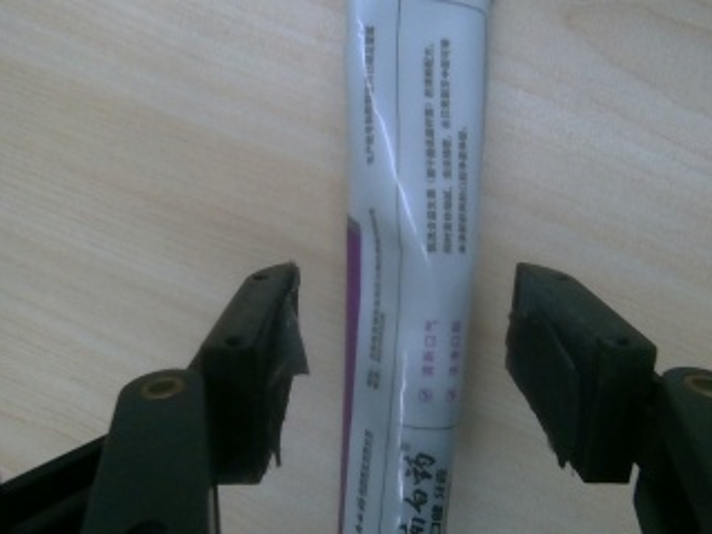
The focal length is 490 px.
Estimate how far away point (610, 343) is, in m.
0.069
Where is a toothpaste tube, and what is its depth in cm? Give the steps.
Location: (414, 223)
Opposite edges: (347, 263), (472, 269)
Size in the image = √((472 - 347)² + (269 - 263)²) = 125 px
Physical size ≈ 3.1 cm
Depth = focal length × physical size / size in the image = 490 × 3.1 / 125 = 12.2 cm
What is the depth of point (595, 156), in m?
0.133
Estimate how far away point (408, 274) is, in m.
0.116
